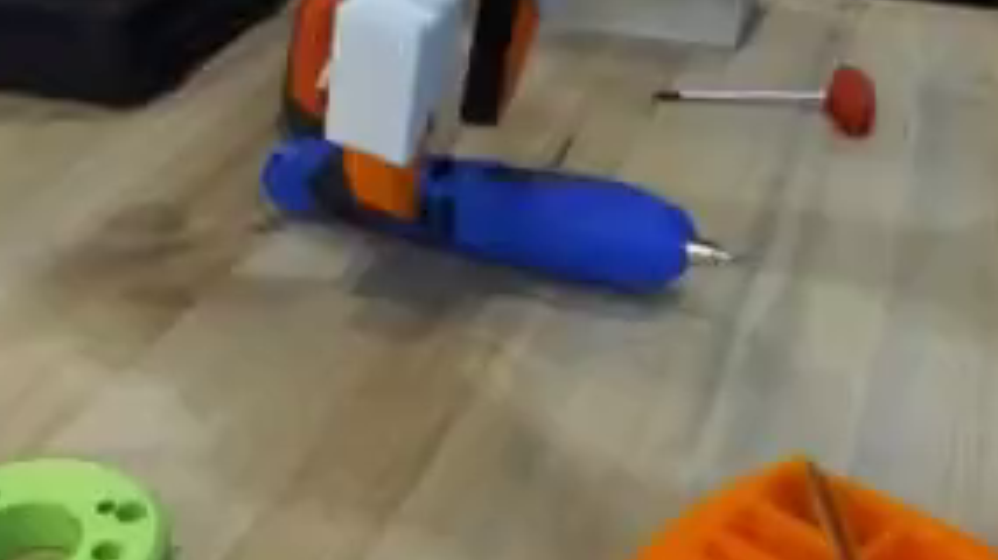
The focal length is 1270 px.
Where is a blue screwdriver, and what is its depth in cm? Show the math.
Pixel: (593, 232)
Opposite edges: (264, 171), (729, 256)
Apparent size = √((729 - 264)² + (256 - 171)²) = 473 px
Actual size ≈ 22.0 cm
Distance from the camera = focal length · actual size / apparent size = 1270 · 22.0 / 473 = 59.1 cm
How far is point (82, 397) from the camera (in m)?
0.496
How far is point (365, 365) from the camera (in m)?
0.518
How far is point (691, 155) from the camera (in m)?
0.687
